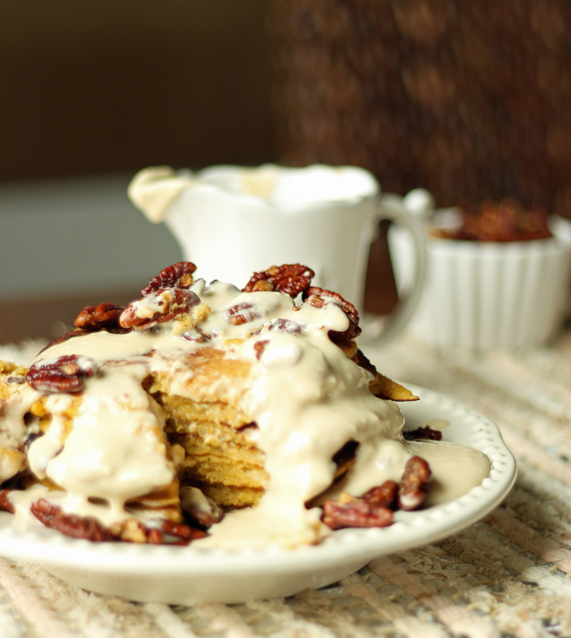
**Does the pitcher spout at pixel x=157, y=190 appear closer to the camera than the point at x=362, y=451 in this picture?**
No.

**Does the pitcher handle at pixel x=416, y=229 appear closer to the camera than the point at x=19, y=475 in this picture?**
No.

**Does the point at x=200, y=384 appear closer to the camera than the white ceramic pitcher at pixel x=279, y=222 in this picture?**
Yes.

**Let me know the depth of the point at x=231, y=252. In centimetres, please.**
55.2 cm.

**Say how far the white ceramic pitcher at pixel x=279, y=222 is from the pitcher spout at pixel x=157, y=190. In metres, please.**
0.062 m.

